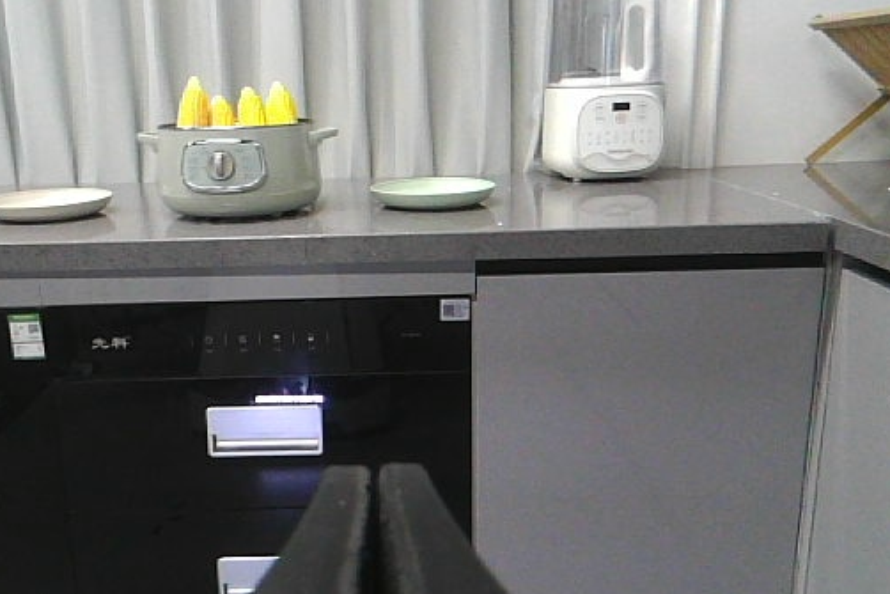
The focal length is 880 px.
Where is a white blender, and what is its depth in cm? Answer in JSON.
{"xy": [601, 109], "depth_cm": 153.1}
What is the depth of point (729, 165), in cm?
175.4
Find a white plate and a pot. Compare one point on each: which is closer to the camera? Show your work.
White plate: at (465, 187), depth ≈ 144.5 cm
Pot: at (220, 171), depth ≈ 123.5 cm
Depths: 123.5 < 144.5
Answer: pot
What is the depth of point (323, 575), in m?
0.087
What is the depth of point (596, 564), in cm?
130.5
